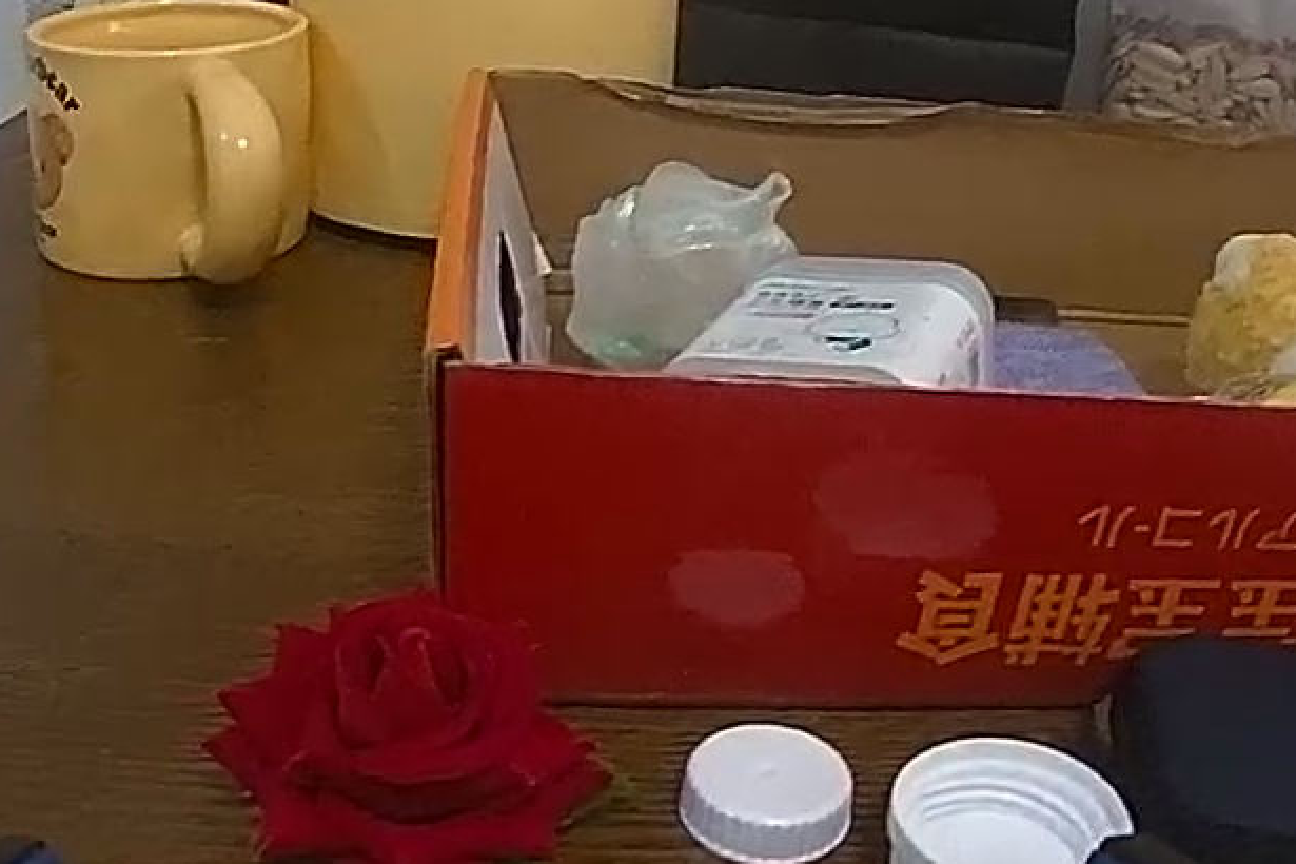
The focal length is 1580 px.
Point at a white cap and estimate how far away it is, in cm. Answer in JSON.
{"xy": [768, 799], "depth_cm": 26.1}
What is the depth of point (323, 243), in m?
0.53
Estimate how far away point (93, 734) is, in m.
0.28
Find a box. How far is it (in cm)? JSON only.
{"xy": [685, 532], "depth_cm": 27.8}
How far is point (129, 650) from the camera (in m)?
0.31
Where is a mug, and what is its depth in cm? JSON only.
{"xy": [159, 114], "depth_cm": 46.4}
